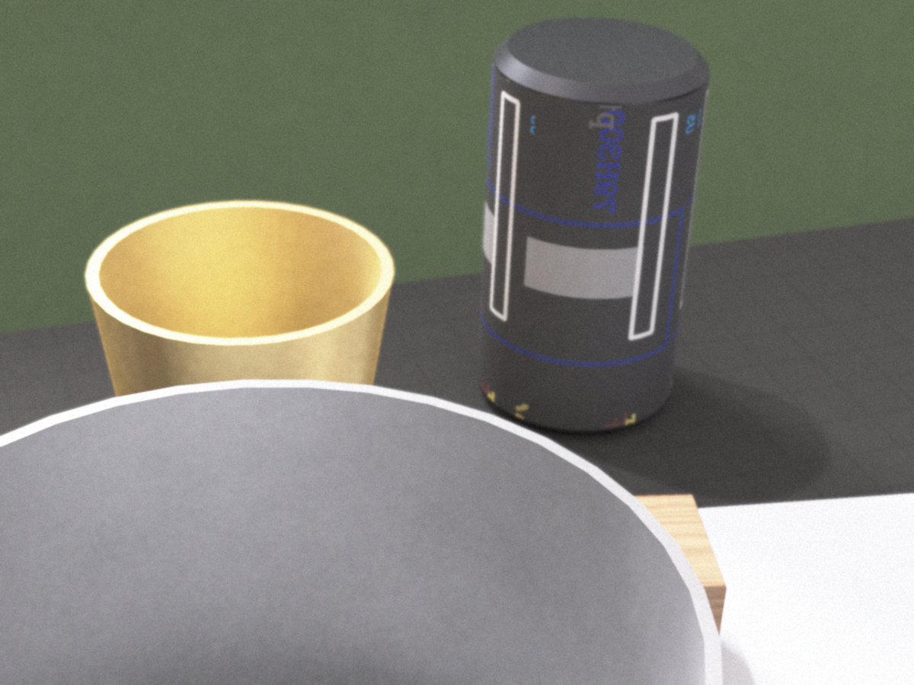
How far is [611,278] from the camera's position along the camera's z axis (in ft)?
1.631

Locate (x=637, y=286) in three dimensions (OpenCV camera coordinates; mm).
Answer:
(56, -17, 502)

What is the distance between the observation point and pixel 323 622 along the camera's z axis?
40.4 centimetres

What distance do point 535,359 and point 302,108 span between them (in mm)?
360

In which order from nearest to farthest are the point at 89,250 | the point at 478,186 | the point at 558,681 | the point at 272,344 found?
the point at 558,681 < the point at 272,344 < the point at 89,250 < the point at 478,186

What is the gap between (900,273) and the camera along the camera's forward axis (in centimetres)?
63.9

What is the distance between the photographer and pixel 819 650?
0.444m

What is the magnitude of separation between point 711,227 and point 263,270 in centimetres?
52.6

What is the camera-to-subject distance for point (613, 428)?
1.729ft

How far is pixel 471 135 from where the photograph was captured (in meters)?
0.876

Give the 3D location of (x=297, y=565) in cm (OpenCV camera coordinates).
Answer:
(-3.9, 5.4, 39.6)

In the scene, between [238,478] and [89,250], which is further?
[89,250]

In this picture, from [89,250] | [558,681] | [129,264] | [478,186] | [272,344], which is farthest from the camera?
[478,186]

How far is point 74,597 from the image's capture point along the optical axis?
0.378 metres

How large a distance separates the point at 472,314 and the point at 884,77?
0.448 metres

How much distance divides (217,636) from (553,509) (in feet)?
0.324

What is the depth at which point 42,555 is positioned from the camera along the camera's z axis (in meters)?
0.366

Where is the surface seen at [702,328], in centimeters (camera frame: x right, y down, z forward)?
(9.0, -0.5, 59.5)

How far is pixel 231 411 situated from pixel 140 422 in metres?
0.021

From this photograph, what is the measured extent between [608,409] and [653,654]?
0.192 m

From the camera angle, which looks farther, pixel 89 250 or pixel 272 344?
pixel 89 250

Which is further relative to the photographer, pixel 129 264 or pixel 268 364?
pixel 129 264

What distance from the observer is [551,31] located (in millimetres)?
506
